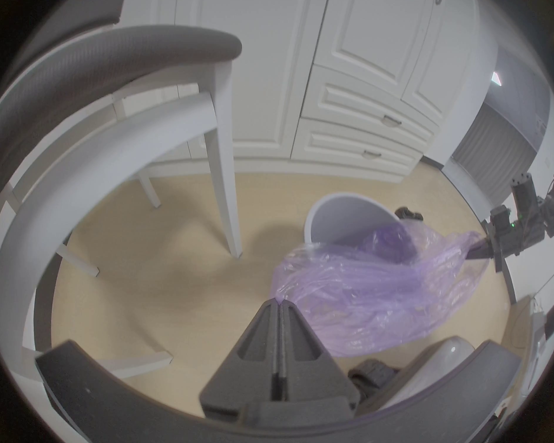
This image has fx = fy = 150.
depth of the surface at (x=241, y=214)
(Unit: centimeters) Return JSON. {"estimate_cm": 51.3}
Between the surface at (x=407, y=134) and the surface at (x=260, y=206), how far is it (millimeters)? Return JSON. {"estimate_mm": 777}
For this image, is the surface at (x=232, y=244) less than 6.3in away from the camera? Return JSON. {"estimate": false}
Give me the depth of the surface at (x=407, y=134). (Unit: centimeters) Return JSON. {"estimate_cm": 52.8}
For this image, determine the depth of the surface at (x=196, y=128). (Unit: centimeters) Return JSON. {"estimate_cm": 11.8}
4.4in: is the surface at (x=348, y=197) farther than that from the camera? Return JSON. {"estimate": true}
